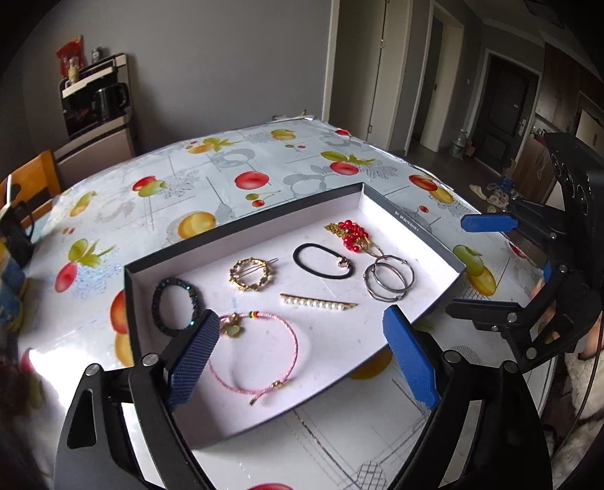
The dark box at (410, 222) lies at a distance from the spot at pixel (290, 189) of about 17.7cm.
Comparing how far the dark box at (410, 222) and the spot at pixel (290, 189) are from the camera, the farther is the spot at pixel (290, 189).
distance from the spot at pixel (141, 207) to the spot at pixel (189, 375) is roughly 32.5cm
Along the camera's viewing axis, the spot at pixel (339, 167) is 39.5cm out.
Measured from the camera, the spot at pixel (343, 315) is 19.7cm away.
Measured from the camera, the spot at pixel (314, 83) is 131.8cm away.
